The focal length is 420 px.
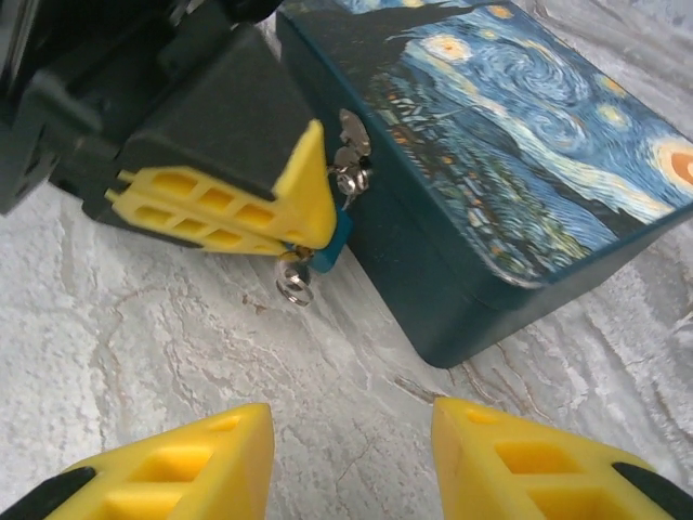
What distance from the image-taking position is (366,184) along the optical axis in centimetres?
16.9

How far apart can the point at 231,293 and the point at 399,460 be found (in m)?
0.098

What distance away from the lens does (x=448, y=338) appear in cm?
16.0

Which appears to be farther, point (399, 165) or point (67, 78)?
point (399, 165)

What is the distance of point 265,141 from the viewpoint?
117 millimetres

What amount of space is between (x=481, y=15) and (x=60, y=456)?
26.1 centimetres

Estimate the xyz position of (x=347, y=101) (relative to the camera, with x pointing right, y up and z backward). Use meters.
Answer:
(0.000, 0.061, -0.162)

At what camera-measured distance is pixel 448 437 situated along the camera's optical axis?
0.080m

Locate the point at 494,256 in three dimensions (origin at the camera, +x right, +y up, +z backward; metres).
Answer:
(0.043, 0.001, -0.125)

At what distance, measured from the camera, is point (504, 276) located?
122 millimetres

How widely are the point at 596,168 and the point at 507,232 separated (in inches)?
2.16

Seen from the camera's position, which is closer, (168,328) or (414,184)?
(414,184)

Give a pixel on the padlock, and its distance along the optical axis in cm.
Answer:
(340,232), 15.7 cm

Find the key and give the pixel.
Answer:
(295, 282)

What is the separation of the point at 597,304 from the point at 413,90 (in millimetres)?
146

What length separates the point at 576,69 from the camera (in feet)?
0.641

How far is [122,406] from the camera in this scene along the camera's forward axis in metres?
0.154

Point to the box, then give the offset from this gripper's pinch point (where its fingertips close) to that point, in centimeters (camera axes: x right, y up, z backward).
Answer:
[509, 142], offset (5.9, 7.9, -6.3)

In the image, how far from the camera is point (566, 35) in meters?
0.389

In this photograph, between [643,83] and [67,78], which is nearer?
[67,78]
